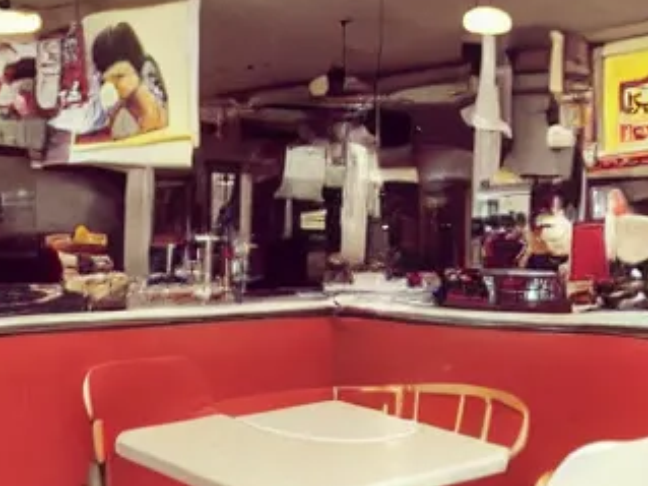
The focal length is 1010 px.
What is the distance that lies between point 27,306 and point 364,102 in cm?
423

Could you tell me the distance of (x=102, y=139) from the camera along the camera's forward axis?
4761 mm

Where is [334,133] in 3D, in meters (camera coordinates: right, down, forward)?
(0.05, -0.81, 7.37)

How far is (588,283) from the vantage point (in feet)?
15.2

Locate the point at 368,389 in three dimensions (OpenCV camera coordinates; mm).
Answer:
(137, 487, 3470)

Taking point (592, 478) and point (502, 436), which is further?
point (502, 436)

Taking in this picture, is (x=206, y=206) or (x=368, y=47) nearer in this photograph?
(x=206, y=206)

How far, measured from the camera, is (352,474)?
95.4 inches

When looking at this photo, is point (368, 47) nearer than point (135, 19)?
No

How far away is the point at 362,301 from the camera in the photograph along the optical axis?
5022mm

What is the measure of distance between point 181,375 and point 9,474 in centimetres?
99

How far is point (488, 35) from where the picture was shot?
593 cm

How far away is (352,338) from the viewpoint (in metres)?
4.95

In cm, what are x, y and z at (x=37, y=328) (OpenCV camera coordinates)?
(-114, 33, 392)

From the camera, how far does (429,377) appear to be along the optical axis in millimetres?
4582

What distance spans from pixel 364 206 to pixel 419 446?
4.16 m

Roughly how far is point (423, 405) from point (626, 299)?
977 mm

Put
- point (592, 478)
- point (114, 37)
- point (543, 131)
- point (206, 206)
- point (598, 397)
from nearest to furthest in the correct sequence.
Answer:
point (592, 478), point (598, 397), point (114, 37), point (206, 206), point (543, 131)

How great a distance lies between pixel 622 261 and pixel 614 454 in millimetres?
3295

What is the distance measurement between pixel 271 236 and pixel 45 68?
70.3 inches

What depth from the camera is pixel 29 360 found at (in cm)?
389

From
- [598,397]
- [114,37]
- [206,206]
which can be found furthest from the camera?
[206,206]

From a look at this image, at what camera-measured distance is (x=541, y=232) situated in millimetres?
5374
